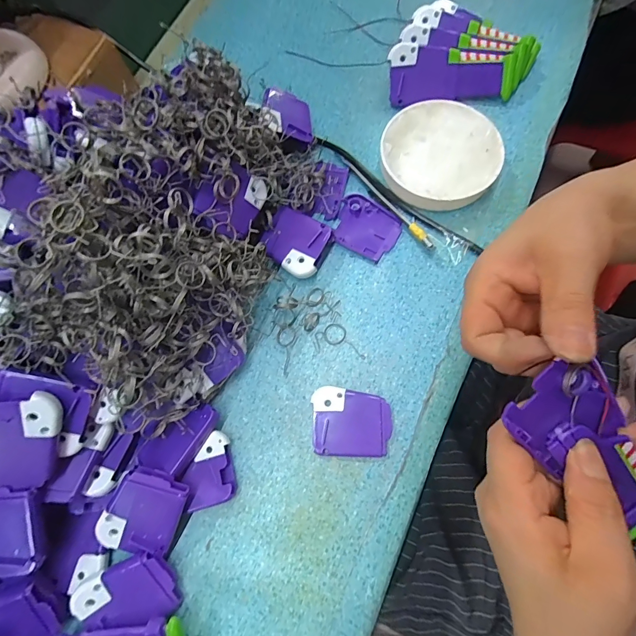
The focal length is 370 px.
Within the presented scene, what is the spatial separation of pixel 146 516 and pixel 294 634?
0.434 ft

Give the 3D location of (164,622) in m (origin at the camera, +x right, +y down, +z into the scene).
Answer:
(-0.103, 0.205, 0.250)

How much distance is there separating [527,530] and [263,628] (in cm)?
20.3

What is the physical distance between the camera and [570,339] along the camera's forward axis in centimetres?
17.0

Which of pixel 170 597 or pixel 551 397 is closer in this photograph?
pixel 551 397

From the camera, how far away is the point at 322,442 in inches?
11.46

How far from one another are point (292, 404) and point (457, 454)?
0.182 meters

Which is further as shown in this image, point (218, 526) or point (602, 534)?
point (218, 526)

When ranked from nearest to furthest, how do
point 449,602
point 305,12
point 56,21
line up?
1. point 449,602
2. point 56,21
3. point 305,12

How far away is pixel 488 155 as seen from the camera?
331 millimetres

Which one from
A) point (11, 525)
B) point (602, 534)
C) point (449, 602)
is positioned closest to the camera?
point (602, 534)

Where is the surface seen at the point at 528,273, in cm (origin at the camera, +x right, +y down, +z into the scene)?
(11.4, -2.4, 20.2)

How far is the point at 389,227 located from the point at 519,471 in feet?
0.737

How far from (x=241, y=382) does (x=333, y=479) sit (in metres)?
0.108

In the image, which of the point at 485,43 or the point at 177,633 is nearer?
the point at 177,633

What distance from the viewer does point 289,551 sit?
0.907 ft

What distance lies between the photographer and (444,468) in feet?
1.203

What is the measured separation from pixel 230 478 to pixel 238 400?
0.060 m

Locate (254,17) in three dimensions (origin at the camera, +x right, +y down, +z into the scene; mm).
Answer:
(-73, -345, 427)

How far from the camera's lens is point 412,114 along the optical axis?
1.154ft

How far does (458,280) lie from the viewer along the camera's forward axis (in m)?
0.326

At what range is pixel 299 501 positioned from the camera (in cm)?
28.5

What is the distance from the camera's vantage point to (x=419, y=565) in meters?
0.329
